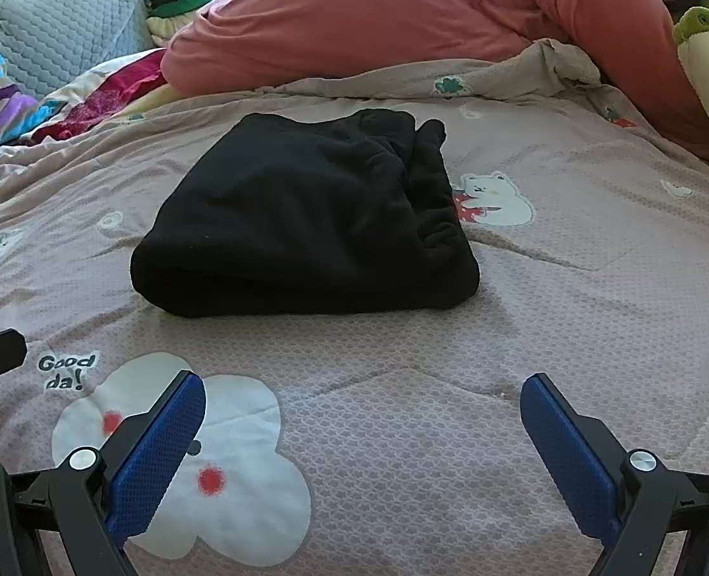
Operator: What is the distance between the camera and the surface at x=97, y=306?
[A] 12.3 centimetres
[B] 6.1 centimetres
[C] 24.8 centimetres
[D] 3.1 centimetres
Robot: [C]
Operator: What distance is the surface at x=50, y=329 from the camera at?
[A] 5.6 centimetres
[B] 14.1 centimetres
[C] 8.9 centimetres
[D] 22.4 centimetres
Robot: [D]
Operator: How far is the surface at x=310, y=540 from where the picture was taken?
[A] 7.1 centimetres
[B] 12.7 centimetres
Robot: [B]
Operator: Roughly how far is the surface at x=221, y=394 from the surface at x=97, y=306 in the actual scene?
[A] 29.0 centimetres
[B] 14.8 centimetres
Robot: [B]
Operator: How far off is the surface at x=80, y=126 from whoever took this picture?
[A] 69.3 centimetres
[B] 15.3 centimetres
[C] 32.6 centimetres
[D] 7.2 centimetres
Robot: [A]
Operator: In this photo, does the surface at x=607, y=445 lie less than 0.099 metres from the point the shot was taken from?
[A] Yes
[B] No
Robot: [A]
